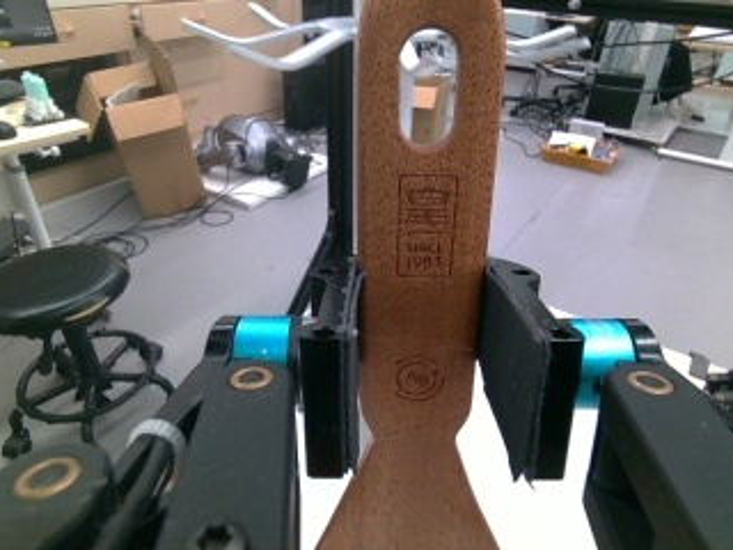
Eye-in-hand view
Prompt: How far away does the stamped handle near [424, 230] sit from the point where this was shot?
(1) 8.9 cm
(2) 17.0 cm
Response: 1

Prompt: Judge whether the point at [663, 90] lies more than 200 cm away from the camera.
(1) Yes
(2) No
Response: 1

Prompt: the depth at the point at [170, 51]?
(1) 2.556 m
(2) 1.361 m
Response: 1

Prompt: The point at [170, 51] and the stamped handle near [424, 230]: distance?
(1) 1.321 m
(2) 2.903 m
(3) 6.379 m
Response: 2

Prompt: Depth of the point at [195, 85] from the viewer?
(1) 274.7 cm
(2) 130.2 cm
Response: 1

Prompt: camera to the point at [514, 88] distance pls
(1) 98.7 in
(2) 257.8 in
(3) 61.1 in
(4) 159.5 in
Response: 4

